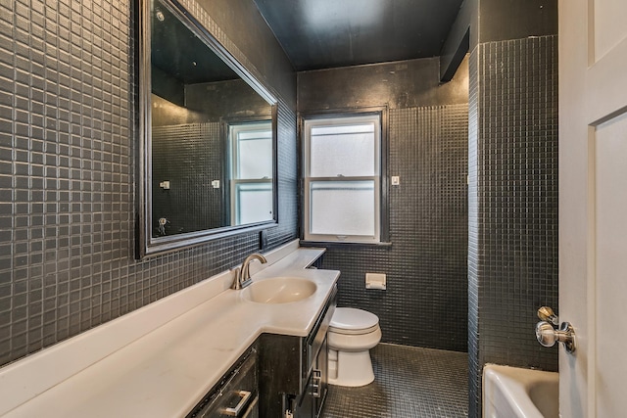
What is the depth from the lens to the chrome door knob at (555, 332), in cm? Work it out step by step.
Edge pixels: (547, 306), (547, 347)
True size across the view ≈ 9.9 cm
Size in pixels = 347 − 306 = 41 px
Focal length ≈ 280 px
Distance from the camera = focal length × true size ÷ size in pixels = 280 × 9.9 ÷ 41 = 67.6 cm
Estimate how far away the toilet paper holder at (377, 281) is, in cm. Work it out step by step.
Edge pixels: (365, 281), (386, 281)
True size across the view ≈ 18.9 cm
Size in pixels = 386 − 365 = 21 px
Distance from the camera = focal length × true size ÷ size in pixels = 280 × 18.9 ÷ 21 = 252.0 cm
